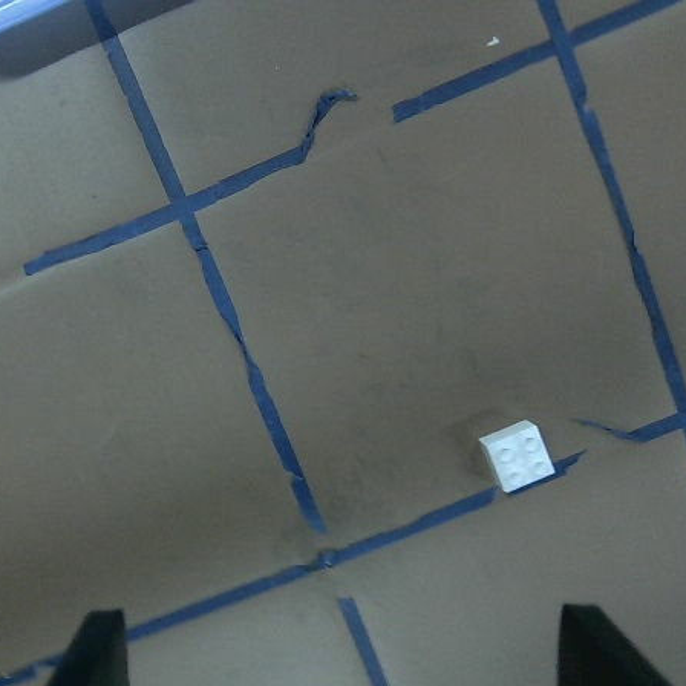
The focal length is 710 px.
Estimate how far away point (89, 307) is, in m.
0.424
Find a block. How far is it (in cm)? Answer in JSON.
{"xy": [516, 452], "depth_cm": 41.6}
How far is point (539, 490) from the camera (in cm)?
44.0
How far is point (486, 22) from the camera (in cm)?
40.3
